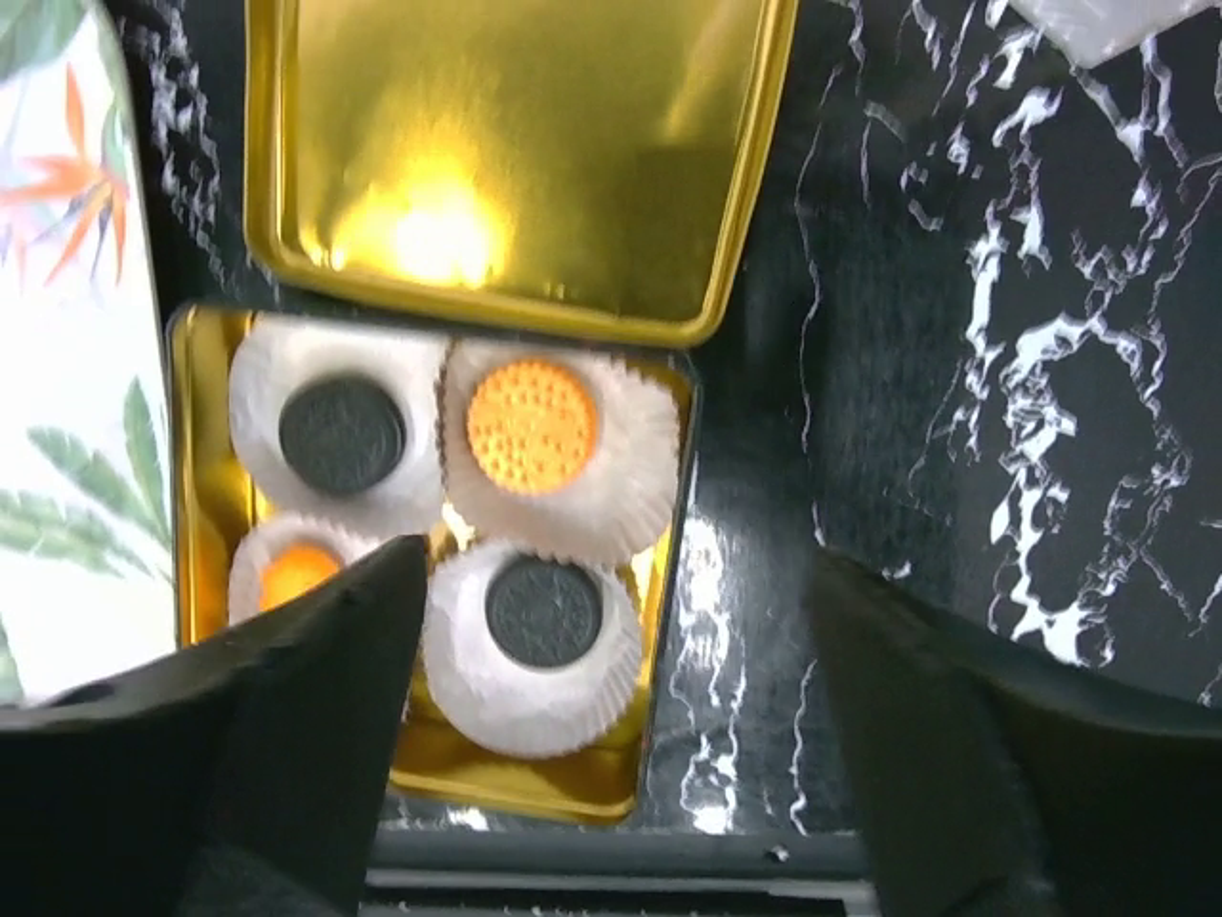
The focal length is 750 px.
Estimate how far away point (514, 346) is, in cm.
26.3
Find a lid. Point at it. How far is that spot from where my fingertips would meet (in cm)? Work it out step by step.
Where the fingertips would meet: at (609, 564), depth ≈ 14.9 cm
Lid: at (518, 134), depth ≈ 26.0 cm
Forward = object depth - fingertip depth = 26.0 - 14.9 = 11.1 cm
Right of the fingertips ≈ -3.3 cm
Down from the fingertips ≈ -13.5 cm
Distance = √(forward² + right² + down²) = √(11.1² + (-3.3)² + (-13.5)²) = 17.8 cm
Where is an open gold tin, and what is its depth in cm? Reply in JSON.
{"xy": [545, 788], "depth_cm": 27.9}
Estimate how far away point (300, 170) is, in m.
0.269
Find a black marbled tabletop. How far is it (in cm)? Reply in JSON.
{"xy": [993, 383], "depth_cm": 27.0}
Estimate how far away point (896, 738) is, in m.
0.103
